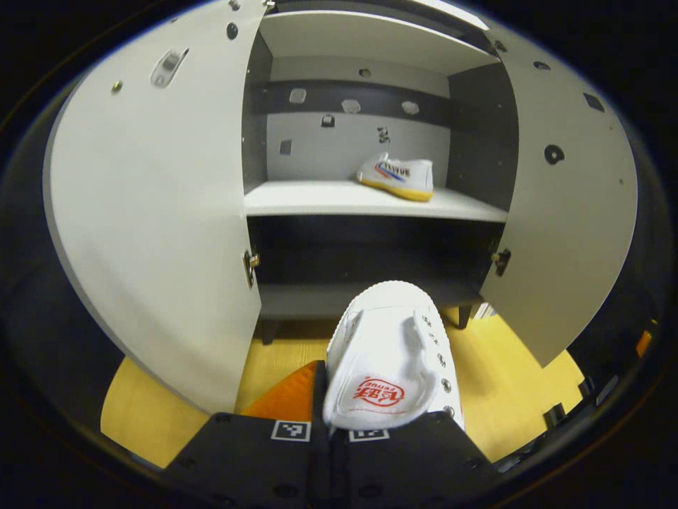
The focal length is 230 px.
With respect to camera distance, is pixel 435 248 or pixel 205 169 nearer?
pixel 205 169

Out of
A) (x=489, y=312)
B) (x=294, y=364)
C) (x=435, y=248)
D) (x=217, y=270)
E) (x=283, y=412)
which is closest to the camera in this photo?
(x=283, y=412)

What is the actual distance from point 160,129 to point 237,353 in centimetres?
30.3

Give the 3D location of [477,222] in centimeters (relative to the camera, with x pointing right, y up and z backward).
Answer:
(32.1, 8.5, -45.1)

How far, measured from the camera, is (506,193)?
35.0 cm

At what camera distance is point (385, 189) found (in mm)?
407

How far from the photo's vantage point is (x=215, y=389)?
0.178 metres

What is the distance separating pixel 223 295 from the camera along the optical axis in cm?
23.5

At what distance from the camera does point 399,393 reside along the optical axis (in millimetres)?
80

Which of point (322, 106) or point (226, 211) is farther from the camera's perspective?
point (322, 106)

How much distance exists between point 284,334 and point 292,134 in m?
0.550

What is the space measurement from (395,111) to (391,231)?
38.2 centimetres

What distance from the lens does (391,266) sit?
529 millimetres

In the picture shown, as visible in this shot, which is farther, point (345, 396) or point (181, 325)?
point (181, 325)

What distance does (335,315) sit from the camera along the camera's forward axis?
1.248 ft

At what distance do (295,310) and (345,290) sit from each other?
0.368ft

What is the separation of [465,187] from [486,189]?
0.276ft

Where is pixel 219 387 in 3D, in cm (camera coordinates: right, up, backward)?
(-13.3, -17.2, -18.7)

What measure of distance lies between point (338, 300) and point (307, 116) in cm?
49.2

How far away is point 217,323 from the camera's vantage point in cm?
21.5

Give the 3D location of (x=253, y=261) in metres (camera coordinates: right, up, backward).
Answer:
(-0.136, -0.013, -0.339)

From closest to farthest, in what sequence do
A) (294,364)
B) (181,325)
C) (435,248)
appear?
(181,325)
(294,364)
(435,248)

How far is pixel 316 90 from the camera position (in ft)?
1.380
